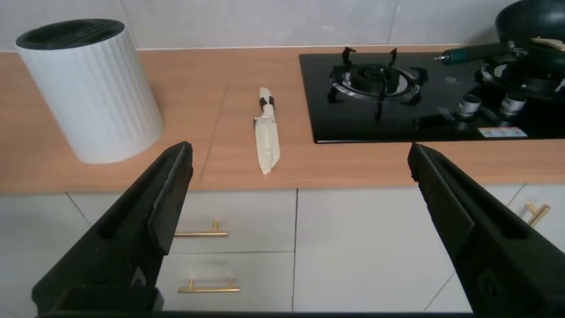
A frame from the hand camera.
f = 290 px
i need the depth for the knife at [265, 141]
A) 50.4 cm
B) 20.9 cm
C) 32.5 cm
A
whether the holder at [88, 93] is farther from the viewer than the point at [116, 150]
A) Yes
B) No
B
What is the depth value of the point at [120, 141]?
A) 46.5 cm
B) 25.8 cm
A
From where this photo was taken, how far away is the point at [237, 115]?
A) 59.3 cm
B) 32.3 cm
A
depth from camera for the point at [65, 205]
A) 47.6 cm
B) 147.5 cm
C) 83.8 cm
A
The point at [485, 75] or the point at [248, 132]: which one is nearer the camera?
A) the point at [485, 75]
B) the point at [248, 132]
B
Say whether the point at [259, 21] is located less than 100 cm from the camera that shot this.
A) No
B) Yes
B
Tell me the distance between the point at [259, 21] and the holder at [88, 93].
A) 40.5 cm
B) 58.1 cm
C) 28.3 cm
D) 19.7 cm
B
